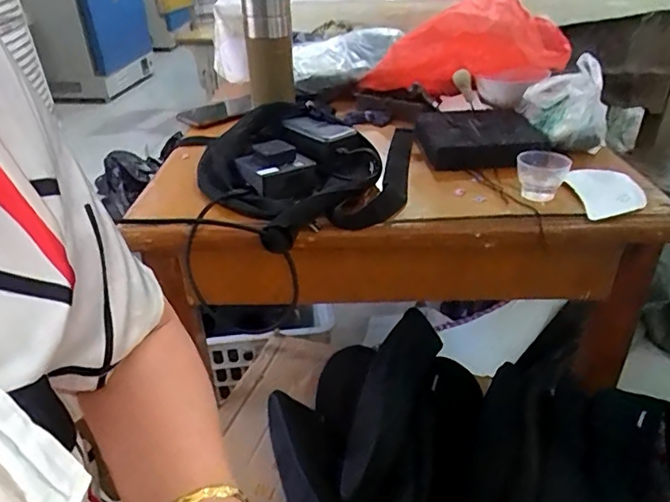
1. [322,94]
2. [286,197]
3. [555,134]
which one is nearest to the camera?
[286,197]

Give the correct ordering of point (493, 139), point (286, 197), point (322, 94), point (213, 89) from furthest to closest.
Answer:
point (213, 89)
point (322, 94)
point (493, 139)
point (286, 197)

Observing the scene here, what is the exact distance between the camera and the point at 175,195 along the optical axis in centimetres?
77.5

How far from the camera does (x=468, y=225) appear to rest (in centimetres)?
56.4

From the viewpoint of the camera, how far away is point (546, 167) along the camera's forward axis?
58.4 centimetres

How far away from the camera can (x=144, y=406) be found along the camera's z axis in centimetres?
31.9

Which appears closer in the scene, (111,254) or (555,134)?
(111,254)

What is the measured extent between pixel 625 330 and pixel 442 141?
510mm

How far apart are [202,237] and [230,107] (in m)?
0.659

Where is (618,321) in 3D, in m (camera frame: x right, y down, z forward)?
(0.497, 0.123, 0.916)

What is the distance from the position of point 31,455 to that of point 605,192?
60.2cm

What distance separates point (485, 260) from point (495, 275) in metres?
0.024

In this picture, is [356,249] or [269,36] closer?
[356,249]

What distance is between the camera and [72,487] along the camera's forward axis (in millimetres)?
214

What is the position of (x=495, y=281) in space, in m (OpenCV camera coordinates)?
(0.179, 0.034, 0.585)

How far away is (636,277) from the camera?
2.736ft

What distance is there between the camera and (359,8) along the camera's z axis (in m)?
1.164

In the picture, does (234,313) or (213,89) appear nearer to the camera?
(234,313)

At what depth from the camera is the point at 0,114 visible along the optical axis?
0.214 m

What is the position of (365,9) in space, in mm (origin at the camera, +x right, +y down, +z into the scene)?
(67, -531, 1151)

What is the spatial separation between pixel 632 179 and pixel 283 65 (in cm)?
50.3

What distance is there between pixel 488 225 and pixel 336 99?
0.453 metres

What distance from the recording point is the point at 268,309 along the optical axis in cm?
96.6
